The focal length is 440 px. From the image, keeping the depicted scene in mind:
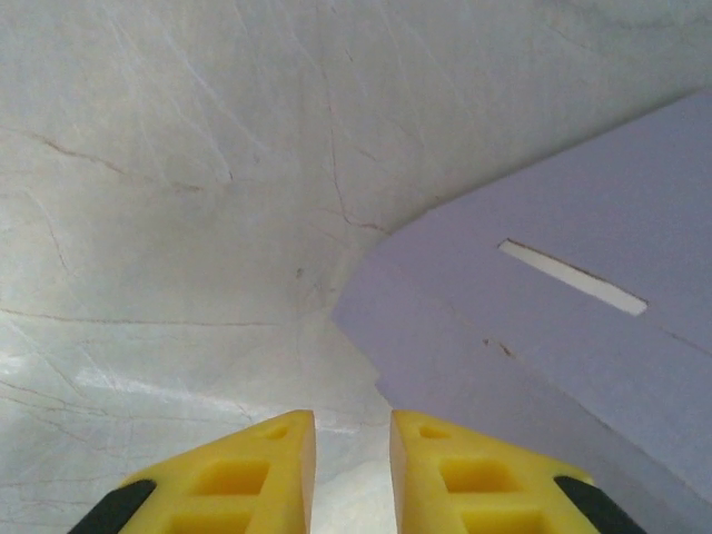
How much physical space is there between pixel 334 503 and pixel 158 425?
3.71 inches

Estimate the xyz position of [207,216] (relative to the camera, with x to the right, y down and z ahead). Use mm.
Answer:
(-50, -18, 153)

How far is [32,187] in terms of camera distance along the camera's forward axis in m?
0.13

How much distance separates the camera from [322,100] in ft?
0.53

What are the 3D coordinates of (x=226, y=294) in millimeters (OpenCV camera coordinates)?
(-46, 10, 162)

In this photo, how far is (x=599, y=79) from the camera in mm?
215

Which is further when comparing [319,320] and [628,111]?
[628,111]

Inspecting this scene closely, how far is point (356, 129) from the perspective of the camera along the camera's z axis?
16.8cm

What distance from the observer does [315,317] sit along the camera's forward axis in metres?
0.18

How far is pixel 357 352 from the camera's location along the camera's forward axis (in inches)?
7.59

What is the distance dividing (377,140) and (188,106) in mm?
71

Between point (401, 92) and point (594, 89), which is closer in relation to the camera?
point (401, 92)

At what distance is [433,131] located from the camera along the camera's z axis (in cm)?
18.3

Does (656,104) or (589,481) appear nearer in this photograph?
(589,481)

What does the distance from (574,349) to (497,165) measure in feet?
0.38

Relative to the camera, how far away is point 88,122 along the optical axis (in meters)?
0.13
